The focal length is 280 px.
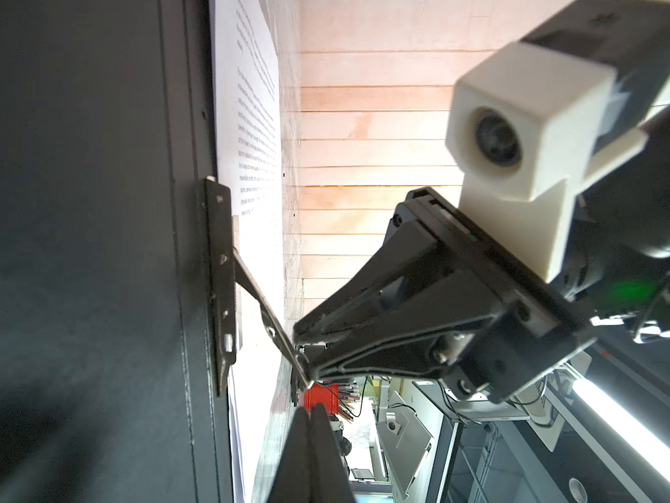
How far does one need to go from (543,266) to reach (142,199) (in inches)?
5.92

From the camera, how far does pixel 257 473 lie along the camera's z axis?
219 millimetres

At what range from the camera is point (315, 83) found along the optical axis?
2.488 feet

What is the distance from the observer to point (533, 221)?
0.386ft

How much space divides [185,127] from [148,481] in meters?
0.108

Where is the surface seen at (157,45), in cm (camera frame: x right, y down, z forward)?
(-5.4, -5.8, 8.1)

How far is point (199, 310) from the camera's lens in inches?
4.40

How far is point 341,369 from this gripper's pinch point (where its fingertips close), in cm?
3.7

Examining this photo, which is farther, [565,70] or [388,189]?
[388,189]

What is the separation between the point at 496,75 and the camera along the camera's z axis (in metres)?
0.086

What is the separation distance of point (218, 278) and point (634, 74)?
0.137 metres

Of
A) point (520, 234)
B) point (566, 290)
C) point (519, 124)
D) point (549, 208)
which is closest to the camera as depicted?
point (519, 124)

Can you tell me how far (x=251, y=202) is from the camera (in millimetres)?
189

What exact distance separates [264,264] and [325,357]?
0.139 m

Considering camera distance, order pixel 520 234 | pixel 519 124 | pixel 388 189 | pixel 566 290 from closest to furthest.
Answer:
pixel 519 124
pixel 520 234
pixel 566 290
pixel 388 189

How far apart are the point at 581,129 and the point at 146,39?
118mm

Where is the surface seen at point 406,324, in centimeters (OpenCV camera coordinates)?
(2.9, 2.9, 12.0)

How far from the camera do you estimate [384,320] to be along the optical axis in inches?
4.83

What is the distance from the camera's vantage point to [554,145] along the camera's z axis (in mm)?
80

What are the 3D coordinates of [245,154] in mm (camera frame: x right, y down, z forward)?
(-57, -56, 172)

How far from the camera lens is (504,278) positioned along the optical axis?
13.0cm

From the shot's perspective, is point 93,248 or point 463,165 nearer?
point 93,248

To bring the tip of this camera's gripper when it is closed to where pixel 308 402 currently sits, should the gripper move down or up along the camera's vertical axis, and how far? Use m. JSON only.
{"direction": "down", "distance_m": 0.418}

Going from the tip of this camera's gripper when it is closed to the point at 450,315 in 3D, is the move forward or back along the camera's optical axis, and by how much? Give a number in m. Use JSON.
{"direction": "forward", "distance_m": 0.027}

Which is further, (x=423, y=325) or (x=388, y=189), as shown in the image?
(x=388, y=189)

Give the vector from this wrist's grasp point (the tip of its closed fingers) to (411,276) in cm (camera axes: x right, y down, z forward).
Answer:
(4.9, -4.1, 5.8)

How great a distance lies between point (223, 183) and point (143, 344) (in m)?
0.079
